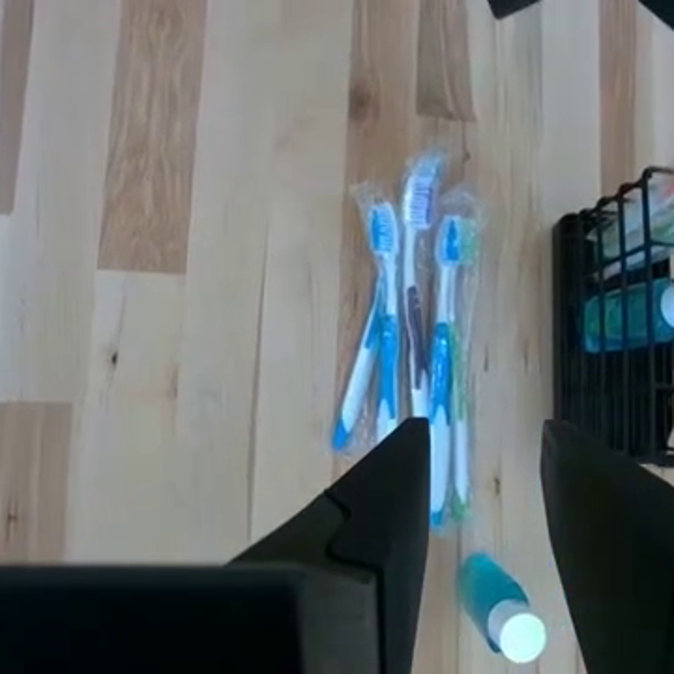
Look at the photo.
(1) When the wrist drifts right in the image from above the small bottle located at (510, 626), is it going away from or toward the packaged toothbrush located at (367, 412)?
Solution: Away from.
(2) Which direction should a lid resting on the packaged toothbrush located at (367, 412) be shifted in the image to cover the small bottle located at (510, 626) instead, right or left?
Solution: Right.
